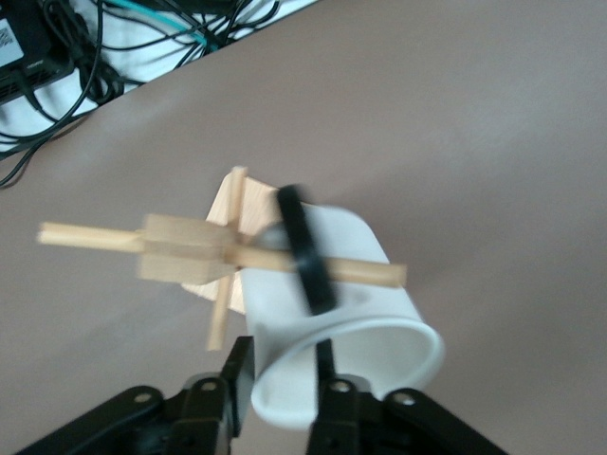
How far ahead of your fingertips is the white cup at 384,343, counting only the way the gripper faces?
Still 40 mm.
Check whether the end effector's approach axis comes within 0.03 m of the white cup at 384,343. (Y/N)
N
